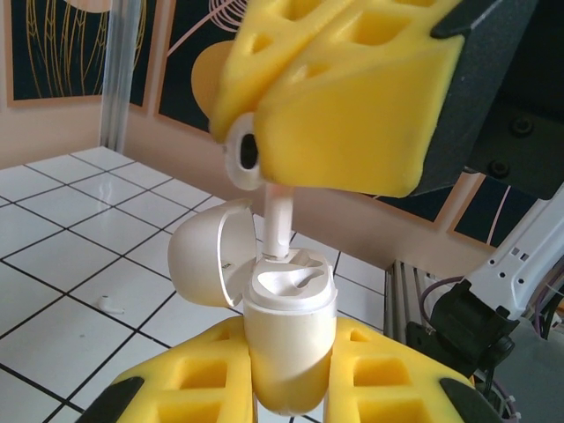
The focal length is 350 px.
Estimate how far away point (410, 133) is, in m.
0.064
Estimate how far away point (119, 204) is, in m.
0.619
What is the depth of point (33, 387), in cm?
31.6
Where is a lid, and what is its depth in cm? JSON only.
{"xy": [212, 248], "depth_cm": 7.1}
